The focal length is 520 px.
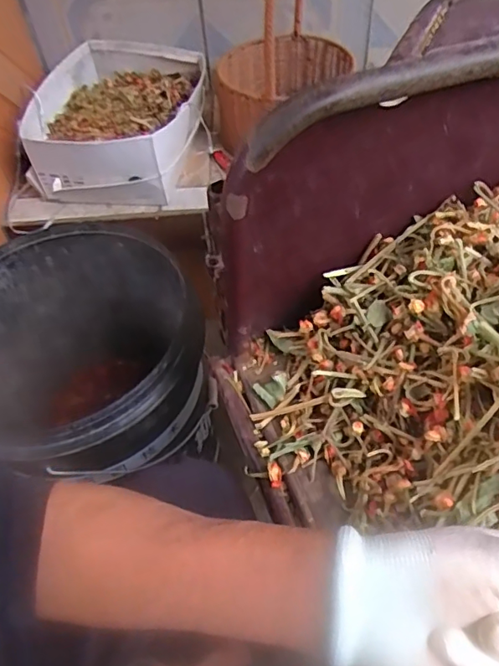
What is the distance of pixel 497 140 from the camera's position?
0.393 metres

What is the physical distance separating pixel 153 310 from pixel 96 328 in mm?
88

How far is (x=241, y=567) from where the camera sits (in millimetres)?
250

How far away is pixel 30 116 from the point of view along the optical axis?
761 mm

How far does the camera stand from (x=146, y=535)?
0.274m

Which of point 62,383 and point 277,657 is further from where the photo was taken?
point 62,383

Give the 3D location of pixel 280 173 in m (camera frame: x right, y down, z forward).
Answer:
(0.020, -0.099, 0.331)

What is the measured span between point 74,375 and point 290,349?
471 mm

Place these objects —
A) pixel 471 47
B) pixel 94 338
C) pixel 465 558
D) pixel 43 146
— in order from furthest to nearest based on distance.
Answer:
pixel 94 338 → pixel 43 146 → pixel 471 47 → pixel 465 558

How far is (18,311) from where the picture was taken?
27.67 inches

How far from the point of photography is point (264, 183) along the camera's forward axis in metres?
0.333

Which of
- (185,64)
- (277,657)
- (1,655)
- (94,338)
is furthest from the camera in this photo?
(185,64)

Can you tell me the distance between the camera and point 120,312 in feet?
2.517

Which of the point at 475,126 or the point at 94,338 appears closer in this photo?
the point at 475,126

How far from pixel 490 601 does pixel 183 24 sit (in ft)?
3.176

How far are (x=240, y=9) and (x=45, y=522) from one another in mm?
911

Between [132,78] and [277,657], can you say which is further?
[132,78]

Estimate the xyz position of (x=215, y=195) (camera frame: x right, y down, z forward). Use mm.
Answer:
(-21, -87, 338)

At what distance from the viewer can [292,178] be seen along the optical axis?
338mm

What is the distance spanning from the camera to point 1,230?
2.485ft

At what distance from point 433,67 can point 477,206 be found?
0.134 m

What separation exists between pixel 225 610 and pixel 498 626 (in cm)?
12.1

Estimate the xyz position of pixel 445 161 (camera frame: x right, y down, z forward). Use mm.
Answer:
(144, -126, 386)
